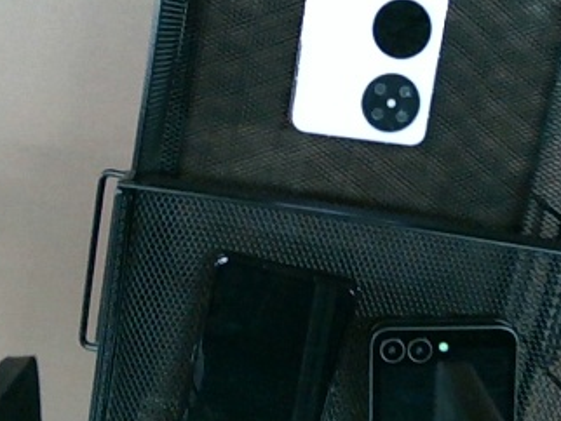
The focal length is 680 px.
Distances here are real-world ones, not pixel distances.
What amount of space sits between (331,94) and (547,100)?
17.3 cm

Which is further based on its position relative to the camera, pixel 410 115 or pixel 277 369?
pixel 410 115

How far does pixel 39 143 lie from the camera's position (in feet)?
1.46

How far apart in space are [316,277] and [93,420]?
0.12 meters

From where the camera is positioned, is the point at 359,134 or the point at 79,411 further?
the point at 79,411

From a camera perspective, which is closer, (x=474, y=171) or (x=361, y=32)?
(x=361, y=32)

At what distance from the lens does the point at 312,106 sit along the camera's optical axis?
1.176 ft

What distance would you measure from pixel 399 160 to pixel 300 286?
15.7 cm

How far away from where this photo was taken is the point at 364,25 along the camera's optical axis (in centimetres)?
34.7

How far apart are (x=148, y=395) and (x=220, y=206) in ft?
0.35

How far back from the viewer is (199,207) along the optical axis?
1.060 feet

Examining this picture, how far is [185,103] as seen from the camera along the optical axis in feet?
1.44

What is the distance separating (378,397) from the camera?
33.7 cm

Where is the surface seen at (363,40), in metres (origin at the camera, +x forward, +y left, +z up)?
(0.349, -0.044, 0.090)

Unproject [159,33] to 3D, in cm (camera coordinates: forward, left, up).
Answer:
(31.1, 5.7, 8.3)

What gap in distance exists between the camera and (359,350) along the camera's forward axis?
347mm

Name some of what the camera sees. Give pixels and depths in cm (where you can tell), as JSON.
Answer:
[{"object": "slab phone", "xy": [260, 390], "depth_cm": 33.8}, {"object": "small black flip phone", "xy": [424, 404]}]

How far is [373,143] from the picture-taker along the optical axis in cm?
44.8
